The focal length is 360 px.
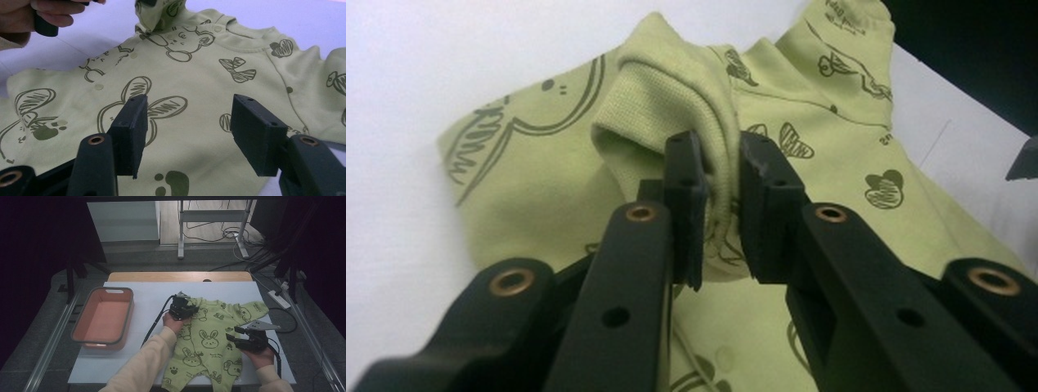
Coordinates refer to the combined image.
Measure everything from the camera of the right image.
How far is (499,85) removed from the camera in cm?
19.0

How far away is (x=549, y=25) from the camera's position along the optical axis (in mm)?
225

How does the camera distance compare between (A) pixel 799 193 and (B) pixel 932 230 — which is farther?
(B) pixel 932 230

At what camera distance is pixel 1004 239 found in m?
0.235

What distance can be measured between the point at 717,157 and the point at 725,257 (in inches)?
1.26

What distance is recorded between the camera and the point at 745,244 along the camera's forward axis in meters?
0.104

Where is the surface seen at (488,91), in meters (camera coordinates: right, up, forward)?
(-0.108, 0.055, 0.186)

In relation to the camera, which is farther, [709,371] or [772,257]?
[709,371]

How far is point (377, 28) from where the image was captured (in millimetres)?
188

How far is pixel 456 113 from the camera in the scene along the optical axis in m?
0.174

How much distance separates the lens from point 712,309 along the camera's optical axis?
0.473 feet

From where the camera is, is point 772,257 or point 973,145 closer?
point 772,257

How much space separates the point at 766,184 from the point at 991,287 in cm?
4.6

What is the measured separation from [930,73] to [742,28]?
19.0cm

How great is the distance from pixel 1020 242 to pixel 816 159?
0.508ft

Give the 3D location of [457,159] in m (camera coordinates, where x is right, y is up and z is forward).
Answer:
(-0.105, 0.016, 0.157)

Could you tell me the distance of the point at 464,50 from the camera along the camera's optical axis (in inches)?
7.73

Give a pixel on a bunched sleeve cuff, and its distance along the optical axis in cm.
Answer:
[672,107], 12.1 cm
